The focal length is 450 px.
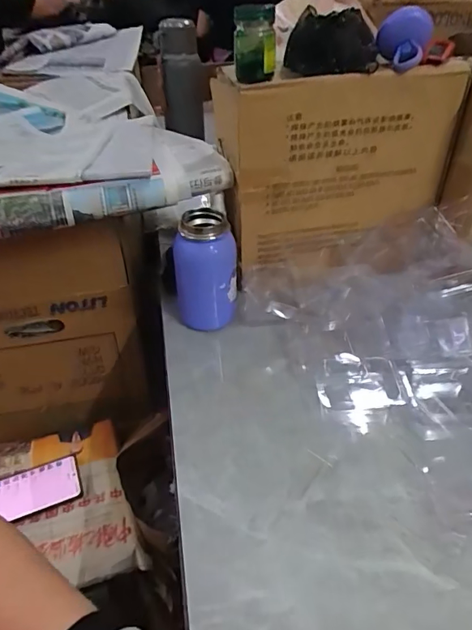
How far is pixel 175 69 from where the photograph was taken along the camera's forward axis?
91.2 centimetres

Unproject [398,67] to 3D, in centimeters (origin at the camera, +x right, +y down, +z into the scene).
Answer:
(18.3, -27.9, 51.1)

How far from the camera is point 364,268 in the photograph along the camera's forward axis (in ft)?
1.92

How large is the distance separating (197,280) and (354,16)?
0.34m

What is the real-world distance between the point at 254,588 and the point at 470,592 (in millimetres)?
167

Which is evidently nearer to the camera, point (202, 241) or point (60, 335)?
point (202, 241)

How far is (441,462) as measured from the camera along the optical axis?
0.43 meters

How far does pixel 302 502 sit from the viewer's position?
16.07 inches

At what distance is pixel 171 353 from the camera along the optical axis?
1.870 ft

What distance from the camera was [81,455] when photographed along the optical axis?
761mm

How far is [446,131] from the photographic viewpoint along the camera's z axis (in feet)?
1.89

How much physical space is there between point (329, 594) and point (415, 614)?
0.206ft

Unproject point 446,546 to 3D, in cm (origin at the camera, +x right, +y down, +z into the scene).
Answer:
(17.6, 19.3, 37.8)

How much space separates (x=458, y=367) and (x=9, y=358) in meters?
0.66

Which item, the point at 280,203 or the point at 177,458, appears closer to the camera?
the point at 177,458

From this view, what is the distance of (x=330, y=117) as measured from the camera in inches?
20.66

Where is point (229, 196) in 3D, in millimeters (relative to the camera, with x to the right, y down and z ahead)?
(-8, -152, 581)

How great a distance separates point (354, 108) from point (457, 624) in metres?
0.50

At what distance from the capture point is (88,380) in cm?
79.9

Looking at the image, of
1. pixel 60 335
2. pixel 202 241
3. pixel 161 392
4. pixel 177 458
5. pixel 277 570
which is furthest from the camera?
pixel 161 392

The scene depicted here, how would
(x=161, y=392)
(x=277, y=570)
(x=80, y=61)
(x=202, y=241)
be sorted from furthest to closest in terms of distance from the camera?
1. (x=80, y=61)
2. (x=161, y=392)
3. (x=202, y=241)
4. (x=277, y=570)

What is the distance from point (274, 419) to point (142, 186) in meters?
0.31

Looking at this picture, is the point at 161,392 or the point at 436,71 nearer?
the point at 436,71
